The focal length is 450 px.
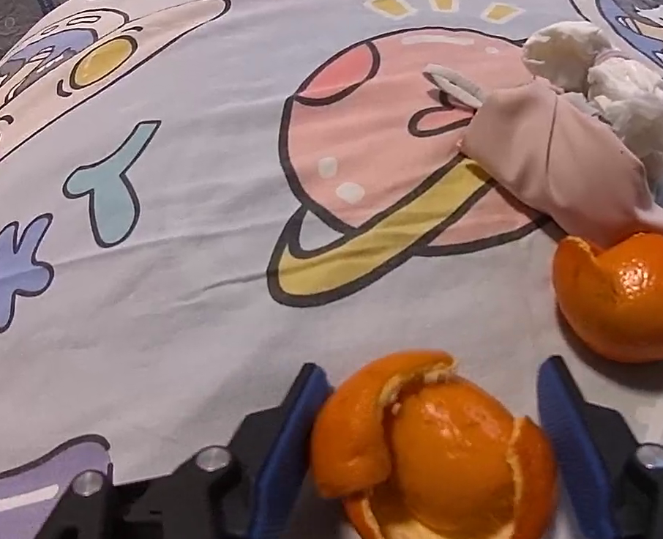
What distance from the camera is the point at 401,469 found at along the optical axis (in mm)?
93

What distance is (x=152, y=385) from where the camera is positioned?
0.128m

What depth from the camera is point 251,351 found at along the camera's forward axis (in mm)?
132

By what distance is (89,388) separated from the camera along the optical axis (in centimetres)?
12.9

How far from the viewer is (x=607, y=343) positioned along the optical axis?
0.111 meters

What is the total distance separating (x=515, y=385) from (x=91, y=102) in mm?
249

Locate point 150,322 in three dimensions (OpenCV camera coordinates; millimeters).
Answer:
(-61, 17, 140)

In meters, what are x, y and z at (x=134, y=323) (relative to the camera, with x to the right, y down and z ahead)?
(-0.067, 0.018, 0.140)

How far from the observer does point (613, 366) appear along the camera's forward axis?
0.120 metres

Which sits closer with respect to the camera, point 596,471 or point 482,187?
point 596,471

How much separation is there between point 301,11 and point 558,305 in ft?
0.752

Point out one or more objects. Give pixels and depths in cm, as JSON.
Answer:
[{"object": "cartoon bedspread", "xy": [154, 230], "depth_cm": 16.1}, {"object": "pink cloth", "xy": [560, 160], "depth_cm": 13.6}, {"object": "orange peel", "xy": [435, 468], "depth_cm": 8.8}]

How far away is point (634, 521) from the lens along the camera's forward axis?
0.177ft

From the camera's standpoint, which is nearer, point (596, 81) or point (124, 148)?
point (596, 81)

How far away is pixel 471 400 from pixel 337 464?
1.33 inches

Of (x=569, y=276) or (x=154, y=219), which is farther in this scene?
(x=154, y=219)

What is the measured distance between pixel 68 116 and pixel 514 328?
0.247 meters

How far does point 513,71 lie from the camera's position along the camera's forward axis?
0.668ft
